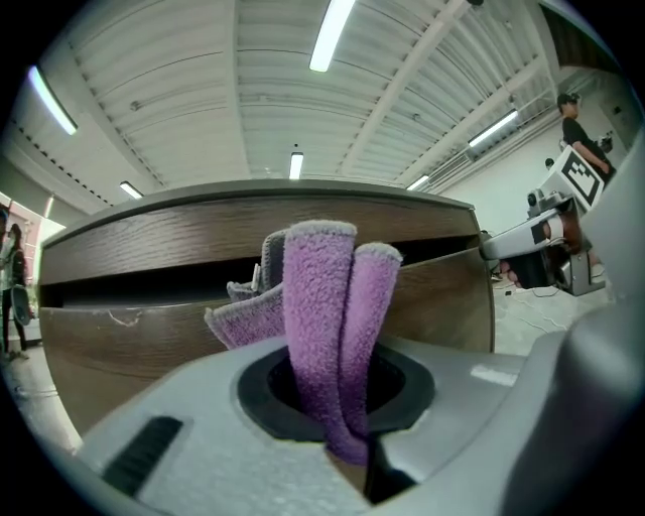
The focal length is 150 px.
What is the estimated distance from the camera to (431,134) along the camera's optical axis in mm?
2145

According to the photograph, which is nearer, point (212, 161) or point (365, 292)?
point (365, 292)

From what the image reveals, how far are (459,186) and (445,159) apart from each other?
98.4 cm

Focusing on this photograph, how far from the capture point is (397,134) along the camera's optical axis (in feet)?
7.272

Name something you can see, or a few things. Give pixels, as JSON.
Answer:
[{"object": "cloth", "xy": [328, 323]}]

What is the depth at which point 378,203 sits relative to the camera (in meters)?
0.148

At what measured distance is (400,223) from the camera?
0.500 ft

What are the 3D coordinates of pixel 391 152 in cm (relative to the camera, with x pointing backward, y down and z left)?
(-270.2, -215.2, -135.0)

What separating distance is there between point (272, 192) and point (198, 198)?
0.066 m

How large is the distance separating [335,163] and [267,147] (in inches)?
55.08

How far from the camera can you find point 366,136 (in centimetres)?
210.7

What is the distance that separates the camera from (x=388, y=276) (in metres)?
0.082

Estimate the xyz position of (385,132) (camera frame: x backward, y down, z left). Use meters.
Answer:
(-2.178, -2.185, -1.038)

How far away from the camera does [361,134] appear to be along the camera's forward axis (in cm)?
214.8

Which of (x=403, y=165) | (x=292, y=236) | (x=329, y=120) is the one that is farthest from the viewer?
(x=403, y=165)

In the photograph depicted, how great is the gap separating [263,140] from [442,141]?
3.450m

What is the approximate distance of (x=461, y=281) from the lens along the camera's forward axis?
0.177m

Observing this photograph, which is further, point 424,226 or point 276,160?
point 276,160
